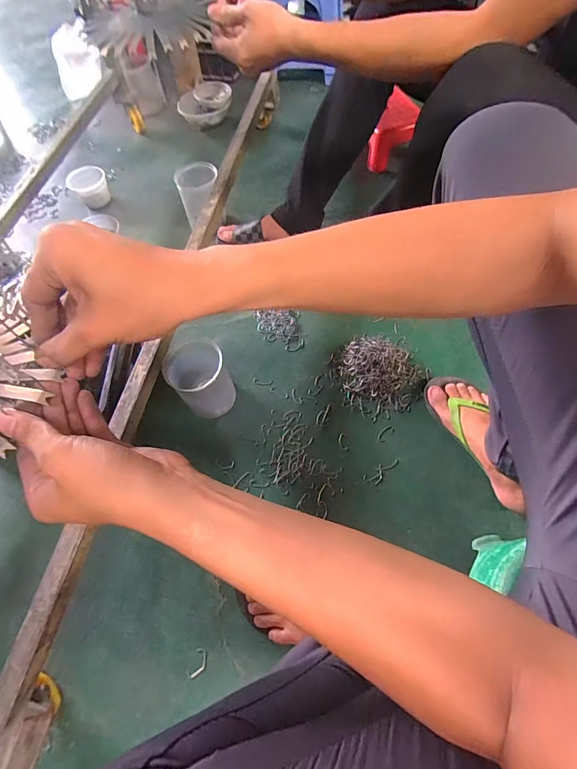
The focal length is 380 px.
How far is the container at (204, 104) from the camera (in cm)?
121.4
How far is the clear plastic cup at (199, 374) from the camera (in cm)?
73.1
